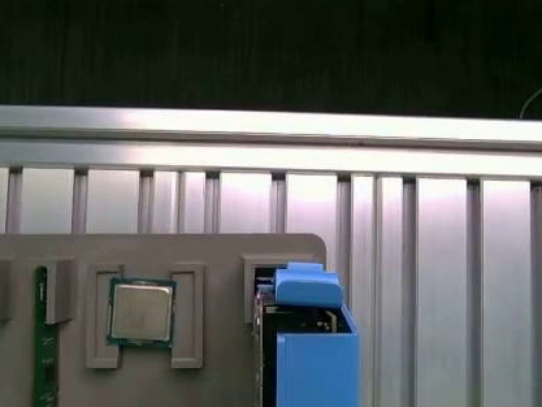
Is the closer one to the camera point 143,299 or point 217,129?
point 143,299

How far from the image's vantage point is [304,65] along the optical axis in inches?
45.83

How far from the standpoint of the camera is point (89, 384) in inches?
11.28

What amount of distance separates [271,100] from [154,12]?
33.0 centimetres

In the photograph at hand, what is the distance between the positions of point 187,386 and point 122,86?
3.194ft

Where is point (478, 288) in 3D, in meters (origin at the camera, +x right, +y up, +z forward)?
(0.126, -0.051, 0.310)

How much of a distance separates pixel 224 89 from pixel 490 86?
60.2cm

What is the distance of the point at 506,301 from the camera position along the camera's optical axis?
1.013ft

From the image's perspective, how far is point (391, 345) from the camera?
304 millimetres

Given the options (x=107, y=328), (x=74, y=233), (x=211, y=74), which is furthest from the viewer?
(x=211, y=74)

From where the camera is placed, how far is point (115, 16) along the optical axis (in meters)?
1.161

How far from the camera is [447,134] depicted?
0.317m

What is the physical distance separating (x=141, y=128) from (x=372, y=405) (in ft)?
0.706

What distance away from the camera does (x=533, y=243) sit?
31.7 cm

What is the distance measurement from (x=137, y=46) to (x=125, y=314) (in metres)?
0.991

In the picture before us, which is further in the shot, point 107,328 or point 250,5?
point 250,5

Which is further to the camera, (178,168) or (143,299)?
(178,168)

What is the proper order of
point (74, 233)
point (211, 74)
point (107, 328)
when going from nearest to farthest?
point (107, 328), point (74, 233), point (211, 74)

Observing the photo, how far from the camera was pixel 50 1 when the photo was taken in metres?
1.161

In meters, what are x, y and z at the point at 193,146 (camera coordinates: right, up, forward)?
(-0.047, 0.034, 0.314)

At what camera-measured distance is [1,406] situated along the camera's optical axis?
28.3 cm

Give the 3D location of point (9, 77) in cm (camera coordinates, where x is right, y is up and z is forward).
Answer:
(-58.4, 28.1, 114.5)

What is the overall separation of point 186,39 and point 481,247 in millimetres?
986
